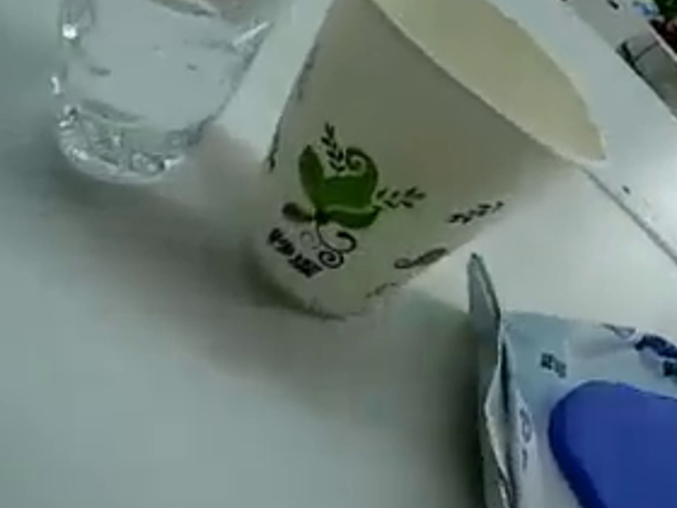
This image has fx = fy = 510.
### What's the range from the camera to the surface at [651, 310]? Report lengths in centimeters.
25.8 cm

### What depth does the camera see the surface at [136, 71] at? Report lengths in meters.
0.107 m

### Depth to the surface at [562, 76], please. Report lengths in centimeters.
12.3 cm

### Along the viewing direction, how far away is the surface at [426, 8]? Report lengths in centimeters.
12.2 cm

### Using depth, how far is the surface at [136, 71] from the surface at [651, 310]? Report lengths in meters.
0.286 m

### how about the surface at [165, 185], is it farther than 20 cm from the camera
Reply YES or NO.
NO

